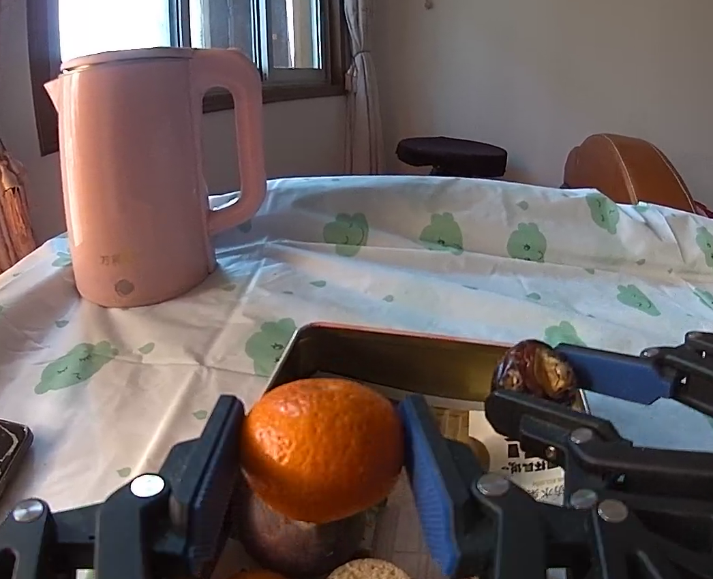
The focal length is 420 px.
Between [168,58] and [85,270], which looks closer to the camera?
[168,58]

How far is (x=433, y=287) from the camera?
34.1 centimetres

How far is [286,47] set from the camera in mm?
1833

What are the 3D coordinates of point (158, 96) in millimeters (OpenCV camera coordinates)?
(-150, -152, 272)

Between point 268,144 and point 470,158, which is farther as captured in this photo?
point 470,158

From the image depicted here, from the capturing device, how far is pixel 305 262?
0.381 metres

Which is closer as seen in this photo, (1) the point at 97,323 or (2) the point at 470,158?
(1) the point at 97,323

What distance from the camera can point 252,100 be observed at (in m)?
0.326

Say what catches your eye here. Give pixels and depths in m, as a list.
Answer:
- orange (322, 448): 0.093 m
- tray (386, 349): 0.224 m
- kettle (148, 176): 0.293 m

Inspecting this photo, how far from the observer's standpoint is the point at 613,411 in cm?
22.1

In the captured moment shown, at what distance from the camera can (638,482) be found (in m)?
0.083

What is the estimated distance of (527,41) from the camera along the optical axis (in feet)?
6.508

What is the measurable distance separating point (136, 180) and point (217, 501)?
0.286m

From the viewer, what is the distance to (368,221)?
0.421m

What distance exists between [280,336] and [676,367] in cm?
24.1

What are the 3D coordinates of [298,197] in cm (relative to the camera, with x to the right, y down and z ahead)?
(-6.0, -9.7, 42.7)

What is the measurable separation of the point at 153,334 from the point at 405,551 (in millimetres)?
231

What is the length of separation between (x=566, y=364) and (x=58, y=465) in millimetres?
254
